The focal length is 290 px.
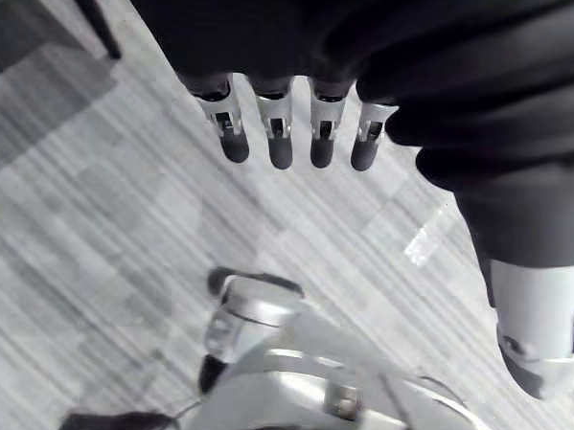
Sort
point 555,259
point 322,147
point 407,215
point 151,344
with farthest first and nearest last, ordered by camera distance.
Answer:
point 407,215 > point 151,344 > point 322,147 > point 555,259

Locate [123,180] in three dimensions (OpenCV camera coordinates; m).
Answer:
(-0.292, -0.061, 0.540)

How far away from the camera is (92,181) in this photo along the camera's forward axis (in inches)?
20.92

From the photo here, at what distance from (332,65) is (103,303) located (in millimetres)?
573

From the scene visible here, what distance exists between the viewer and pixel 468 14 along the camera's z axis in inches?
2.37

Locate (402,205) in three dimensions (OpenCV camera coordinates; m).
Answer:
(0.257, -0.021, 0.630)

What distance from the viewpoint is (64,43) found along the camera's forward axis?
558 mm

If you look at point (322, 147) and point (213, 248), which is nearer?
point (322, 147)

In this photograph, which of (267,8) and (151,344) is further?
(151,344)

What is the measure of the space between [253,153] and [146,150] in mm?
194

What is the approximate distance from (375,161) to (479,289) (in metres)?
0.378

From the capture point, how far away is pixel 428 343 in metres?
0.590

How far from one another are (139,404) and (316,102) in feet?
1.912

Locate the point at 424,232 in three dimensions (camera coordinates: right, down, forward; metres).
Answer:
(0.305, 0.039, 0.629)

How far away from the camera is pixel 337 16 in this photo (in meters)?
0.074

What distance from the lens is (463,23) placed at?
0.207ft

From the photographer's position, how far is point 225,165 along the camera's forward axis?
57.3cm

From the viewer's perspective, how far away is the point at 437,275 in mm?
619

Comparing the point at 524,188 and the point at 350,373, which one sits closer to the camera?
the point at 524,188

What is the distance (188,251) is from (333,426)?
0.464 metres

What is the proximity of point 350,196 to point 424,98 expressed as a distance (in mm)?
537

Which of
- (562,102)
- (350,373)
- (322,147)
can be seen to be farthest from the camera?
(322,147)

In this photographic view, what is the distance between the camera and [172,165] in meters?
0.557
